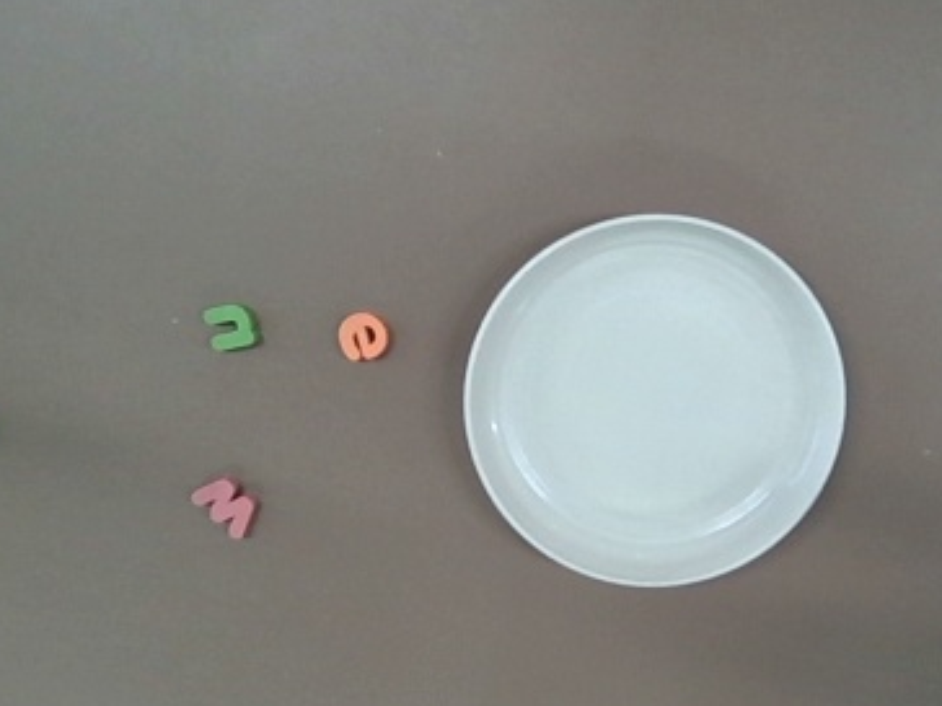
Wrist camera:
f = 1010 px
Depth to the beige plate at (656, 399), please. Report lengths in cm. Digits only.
54.1
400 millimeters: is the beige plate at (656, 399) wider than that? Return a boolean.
false
